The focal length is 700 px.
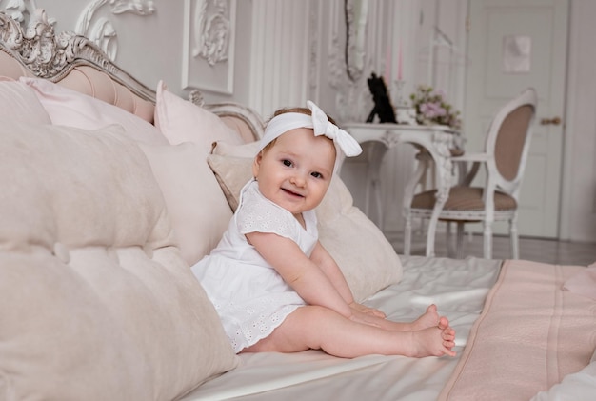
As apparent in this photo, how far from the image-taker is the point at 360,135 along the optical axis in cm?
405

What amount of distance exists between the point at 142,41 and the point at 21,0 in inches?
26.1

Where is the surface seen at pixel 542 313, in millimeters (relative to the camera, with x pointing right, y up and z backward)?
(498, -231, -1435)

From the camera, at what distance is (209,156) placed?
1.63 meters

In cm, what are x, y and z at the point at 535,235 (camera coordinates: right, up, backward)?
(237, -35, -701)

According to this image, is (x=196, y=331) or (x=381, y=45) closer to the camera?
(x=196, y=331)

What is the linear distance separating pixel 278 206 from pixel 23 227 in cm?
73

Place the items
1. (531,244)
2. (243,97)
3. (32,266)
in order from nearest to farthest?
1. (32,266)
2. (243,97)
3. (531,244)

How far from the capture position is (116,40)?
7.02 feet

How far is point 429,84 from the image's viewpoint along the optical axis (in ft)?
21.5

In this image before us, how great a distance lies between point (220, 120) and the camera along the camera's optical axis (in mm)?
2113

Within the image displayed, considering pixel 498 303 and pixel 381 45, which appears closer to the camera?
pixel 498 303

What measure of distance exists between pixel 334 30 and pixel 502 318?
3.12 metres

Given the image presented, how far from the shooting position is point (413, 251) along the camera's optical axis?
5402 mm

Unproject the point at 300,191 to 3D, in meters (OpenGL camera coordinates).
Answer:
(0.00, 0.02, -1.41)

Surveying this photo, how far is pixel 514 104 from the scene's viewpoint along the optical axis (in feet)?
13.5

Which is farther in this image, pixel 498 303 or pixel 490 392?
pixel 498 303

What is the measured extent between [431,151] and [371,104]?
144 cm

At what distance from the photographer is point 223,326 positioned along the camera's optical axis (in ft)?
3.68

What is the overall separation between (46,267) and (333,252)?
3.23 feet

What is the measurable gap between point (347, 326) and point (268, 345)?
0.47ft

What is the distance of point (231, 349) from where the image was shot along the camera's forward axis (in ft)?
3.49

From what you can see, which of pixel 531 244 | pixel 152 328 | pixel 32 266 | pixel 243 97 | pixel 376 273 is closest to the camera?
pixel 32 266
